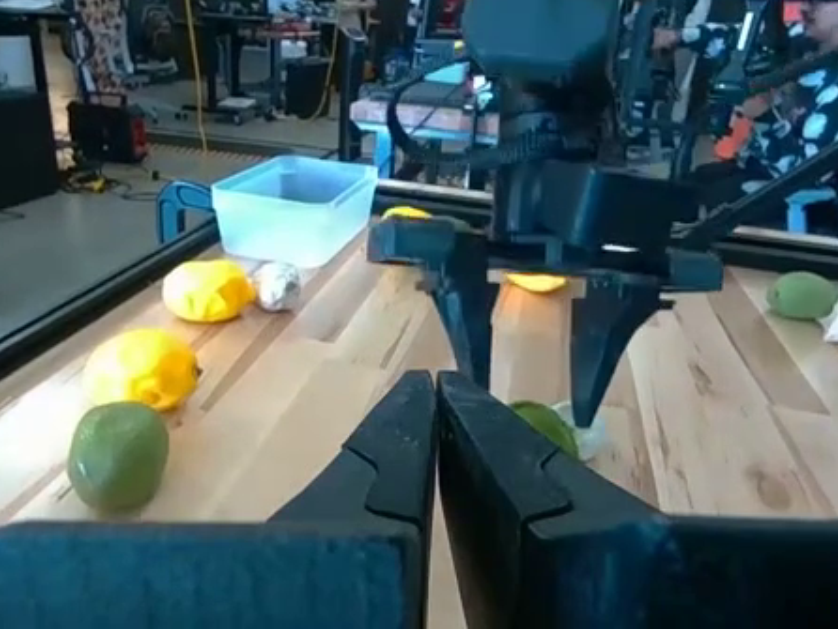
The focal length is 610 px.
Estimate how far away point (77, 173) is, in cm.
380.7
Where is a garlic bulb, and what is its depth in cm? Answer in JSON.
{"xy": [277, 278], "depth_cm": 49.3}
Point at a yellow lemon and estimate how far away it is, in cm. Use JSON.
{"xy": [143, 368], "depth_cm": 34.8}
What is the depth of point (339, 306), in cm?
52.6
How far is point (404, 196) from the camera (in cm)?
80.2
